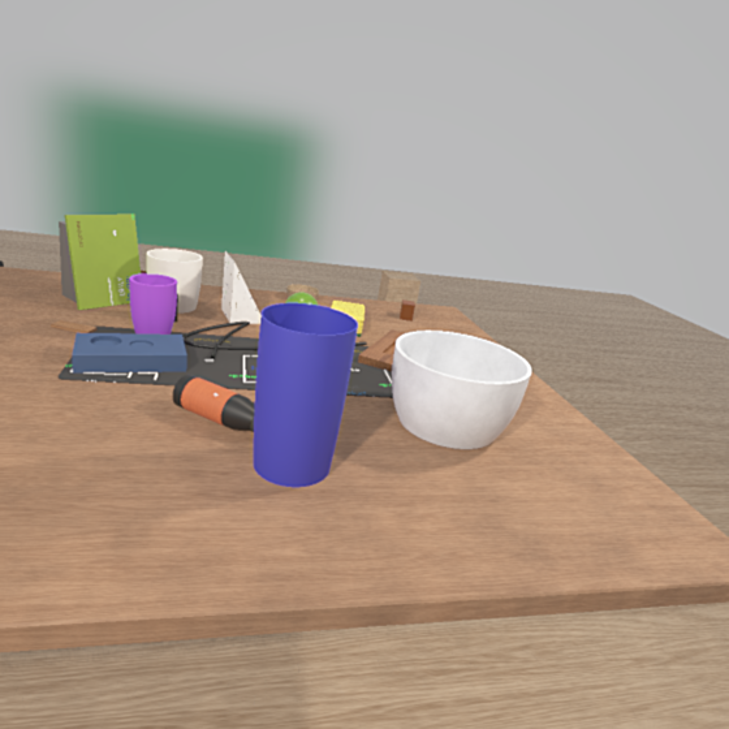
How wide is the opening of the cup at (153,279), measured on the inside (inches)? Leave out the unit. 2.4
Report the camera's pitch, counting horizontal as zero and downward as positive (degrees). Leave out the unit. 22
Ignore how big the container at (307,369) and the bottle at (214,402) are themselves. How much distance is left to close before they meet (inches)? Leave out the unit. 0.4
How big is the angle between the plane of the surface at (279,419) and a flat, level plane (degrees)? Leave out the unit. 88
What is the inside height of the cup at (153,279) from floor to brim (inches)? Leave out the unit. 3.7
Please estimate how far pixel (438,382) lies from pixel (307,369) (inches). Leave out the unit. 7.9
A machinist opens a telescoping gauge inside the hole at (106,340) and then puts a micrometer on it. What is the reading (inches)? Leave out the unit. 1.7
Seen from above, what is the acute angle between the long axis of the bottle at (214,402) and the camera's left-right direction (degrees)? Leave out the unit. 27
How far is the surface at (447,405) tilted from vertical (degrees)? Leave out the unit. 6
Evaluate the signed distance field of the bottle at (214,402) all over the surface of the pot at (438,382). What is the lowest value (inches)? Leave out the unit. 6.6
